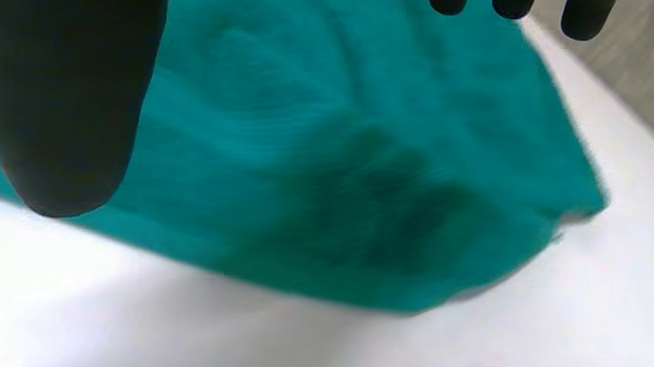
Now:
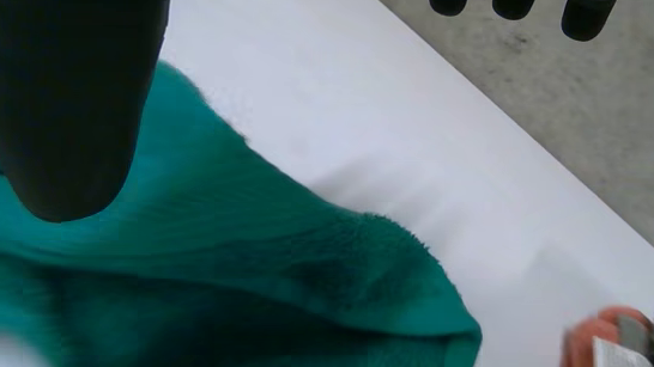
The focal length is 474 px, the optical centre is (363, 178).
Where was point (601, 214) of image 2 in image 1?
out of view
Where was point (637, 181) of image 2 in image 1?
out of view
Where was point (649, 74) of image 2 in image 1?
out of view
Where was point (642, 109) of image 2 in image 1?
out of view
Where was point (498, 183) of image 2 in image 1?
out of view
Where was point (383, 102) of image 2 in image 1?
[630, 194]
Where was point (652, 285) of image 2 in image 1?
out of view
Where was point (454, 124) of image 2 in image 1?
out of view
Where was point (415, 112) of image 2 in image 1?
out of view
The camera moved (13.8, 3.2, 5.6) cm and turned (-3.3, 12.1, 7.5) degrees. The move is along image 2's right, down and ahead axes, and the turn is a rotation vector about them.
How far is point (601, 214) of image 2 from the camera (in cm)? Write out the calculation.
Match in image 1: out of view, so can't triangulate
Estimated depth ≈ 54.1 cm
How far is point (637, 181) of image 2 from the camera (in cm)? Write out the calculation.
Match in image 1: out of view, so can't triangulate
Estimated depth ≈ 54.8 cm
